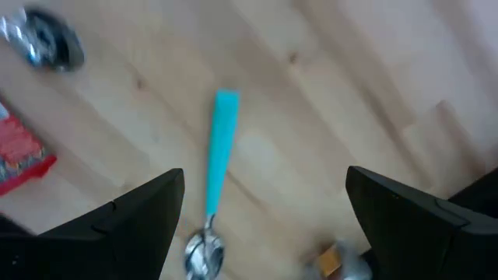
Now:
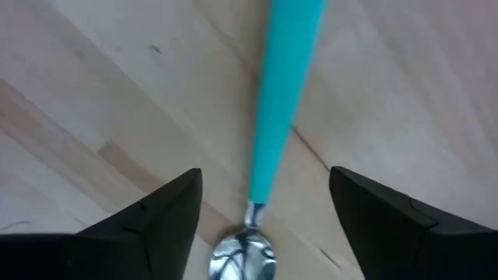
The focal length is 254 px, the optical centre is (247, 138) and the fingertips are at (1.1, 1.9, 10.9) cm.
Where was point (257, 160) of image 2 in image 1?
[209, 191]
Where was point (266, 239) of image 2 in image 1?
[216, 235]
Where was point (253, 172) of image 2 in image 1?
[207, 197]
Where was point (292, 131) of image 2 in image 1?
[228, 173]
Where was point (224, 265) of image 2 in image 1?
[193, 251]
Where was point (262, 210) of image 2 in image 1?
[214, 218]
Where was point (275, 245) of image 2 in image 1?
[223, 239]
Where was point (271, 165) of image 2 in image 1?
[216, 193]
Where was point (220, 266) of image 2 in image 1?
[190, 252]
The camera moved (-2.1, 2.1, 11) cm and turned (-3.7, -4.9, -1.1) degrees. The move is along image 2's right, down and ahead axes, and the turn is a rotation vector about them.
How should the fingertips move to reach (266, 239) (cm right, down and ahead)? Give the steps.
In image 1: (216, 235)
Lens distortion: small, but the shift is too small to rely on once the turn is undone
Depth by eye ~ 14.0 cm
Right of the camera = (x - centre x) * depth / focal length = (266 - 247) * 14.0 / 254 = 1.0 cm
Down from the camera = (y - centre y) * depth / focal length = (239 - 138) * 14.0 / 254 = 5.6 cm
From the fingertips = (right, down, depth) - fingertips = (1.0, 5.6, 14.0) - (1.1, 1.9, 10.9) = (-0.1, 3.7, 3.1) cm
Would the fingertips close on that exact spot? no
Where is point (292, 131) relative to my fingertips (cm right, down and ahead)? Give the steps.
In image 1: (228, 173)
Lens distortion: small
Corrected for the turn = (228, 173) rotated by (3.7, 4.9, 1.1) degrees = (249, 156)
Disparity in x = 249 - 292 = -43 px
Pixels from centre = 249 - 247 = 2 px
Depth = (focal length * move right - pixels from centre * move ahead) / disparity = (254 * (-2.1) - 2 * 11) / (-43) = (-533.4 - 22) / (-43) = -555.4 / (-43) = 12.9 cm
Right of the camera = (x - centre x) * depth / focal length = (292 - 247) * 12.9 / 254 = 2.3 cm
Down from the camera = (y - centre y) * depth / focal length = (131 - 138) * 12.9 / 254 = -0.4 cm
From the fingertips = (right, down, depth) - fingertips = (2.3, -0.4, 12.9) - (1.1, 1.9, 10.9) = (1.2, -2.3, 2.0) cm
Would the fingertips close on that exact spot? no
